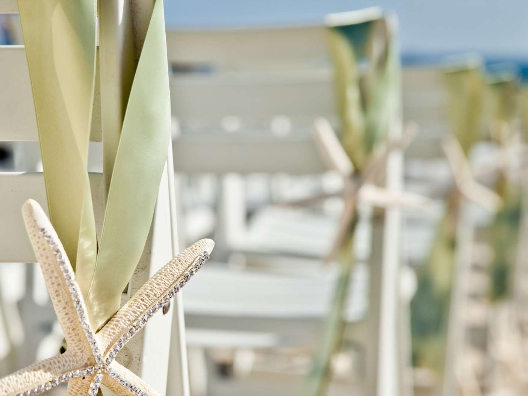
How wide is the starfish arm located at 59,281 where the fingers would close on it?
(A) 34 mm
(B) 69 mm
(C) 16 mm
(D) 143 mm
(C) 16 mm
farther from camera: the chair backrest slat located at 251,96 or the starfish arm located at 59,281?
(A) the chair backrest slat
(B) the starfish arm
(A) the chair backrest slat
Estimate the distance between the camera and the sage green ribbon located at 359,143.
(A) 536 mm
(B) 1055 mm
(B) 1055 mm
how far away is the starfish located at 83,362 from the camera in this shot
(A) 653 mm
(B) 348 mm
(A) 653 mm
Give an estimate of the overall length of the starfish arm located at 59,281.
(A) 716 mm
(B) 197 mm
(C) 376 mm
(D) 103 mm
(D) 103 mm
